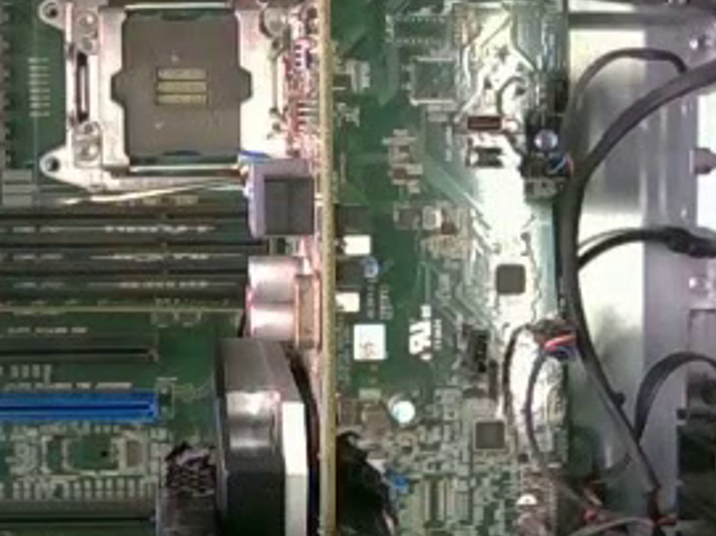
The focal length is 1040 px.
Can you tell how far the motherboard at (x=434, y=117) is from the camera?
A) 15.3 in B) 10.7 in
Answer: A
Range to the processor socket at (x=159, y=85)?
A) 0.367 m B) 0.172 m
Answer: A
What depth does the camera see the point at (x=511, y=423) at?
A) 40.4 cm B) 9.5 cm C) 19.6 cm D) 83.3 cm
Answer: A
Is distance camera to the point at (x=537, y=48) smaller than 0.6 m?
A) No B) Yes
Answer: B
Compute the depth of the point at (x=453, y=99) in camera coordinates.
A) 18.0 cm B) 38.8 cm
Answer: B
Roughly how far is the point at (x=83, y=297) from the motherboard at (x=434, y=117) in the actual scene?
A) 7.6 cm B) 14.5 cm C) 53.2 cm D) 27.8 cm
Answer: B
